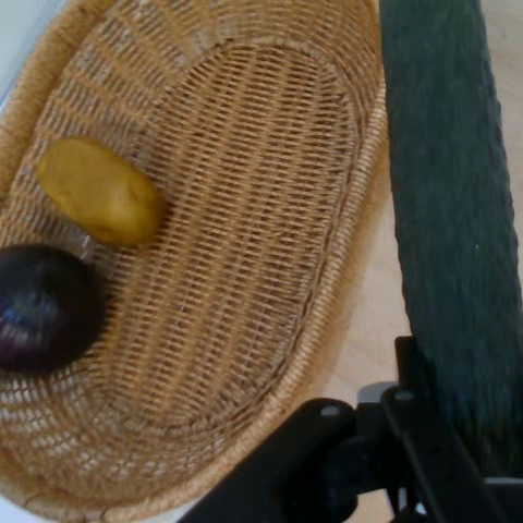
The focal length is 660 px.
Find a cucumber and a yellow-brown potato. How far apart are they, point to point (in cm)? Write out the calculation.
Cucumber: at (451, 207), depth: about 15.7 cm
Yellow-brown potato: at (99, 192), depth: about 40.2 cm
Offset across the image: about 17.8 cm
Depth offset = 40.2 - 15.7 = 24.5 cm
Distance = sqrt(offset across the image^2 + depth offset^2) = sqrt(17.8^2 + 24.5^2) = 30.3 cm
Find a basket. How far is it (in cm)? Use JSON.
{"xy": [229, 250], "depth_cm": 42.4}
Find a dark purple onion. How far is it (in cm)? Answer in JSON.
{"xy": [44, 308], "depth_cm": 38.4}
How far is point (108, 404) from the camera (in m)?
0.418
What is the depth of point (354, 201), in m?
0.321
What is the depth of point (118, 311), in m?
0.440
